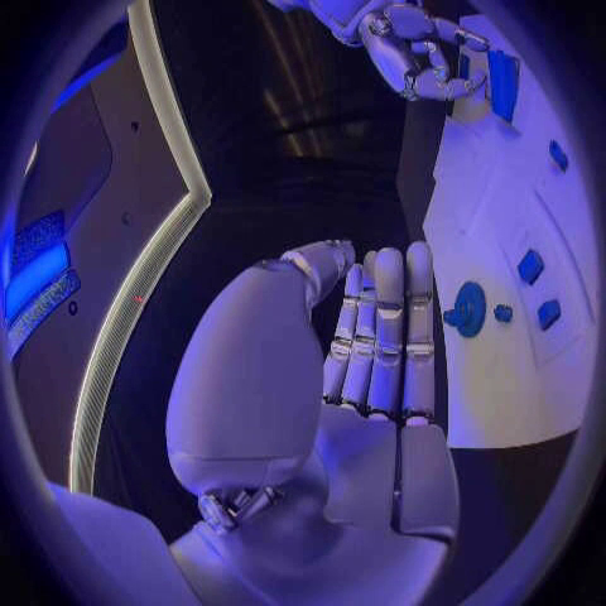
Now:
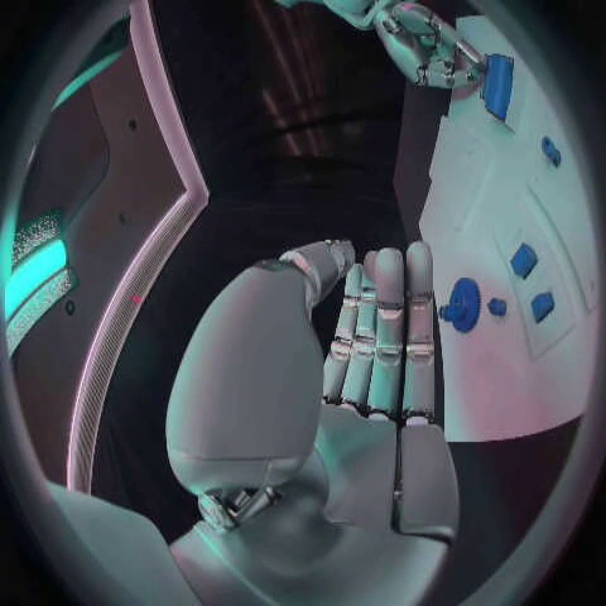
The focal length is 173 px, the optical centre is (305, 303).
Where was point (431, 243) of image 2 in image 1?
[432, 243]
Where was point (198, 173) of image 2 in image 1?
[201, 174]
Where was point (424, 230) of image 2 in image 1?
[428, 232]
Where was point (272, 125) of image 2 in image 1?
[273, 126]
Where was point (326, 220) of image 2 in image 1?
[329, 221]
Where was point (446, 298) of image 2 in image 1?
[451, 302]
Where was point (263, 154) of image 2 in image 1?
[265, 155]
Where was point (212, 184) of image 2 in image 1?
[214, 185]
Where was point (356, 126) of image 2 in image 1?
[359, 127]
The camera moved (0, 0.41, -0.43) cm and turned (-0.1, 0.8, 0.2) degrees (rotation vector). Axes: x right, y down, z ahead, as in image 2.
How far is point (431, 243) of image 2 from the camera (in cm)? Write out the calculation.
In image 1: (432, 243)
Lens distortion: too large to triangulate
Estimated depth ≈ 30.5 cm
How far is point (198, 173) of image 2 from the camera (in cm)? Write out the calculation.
In image 1: (201, 174)
Lens distortion: too large to triangulate
Estimated depth ≈ 119.1 cm
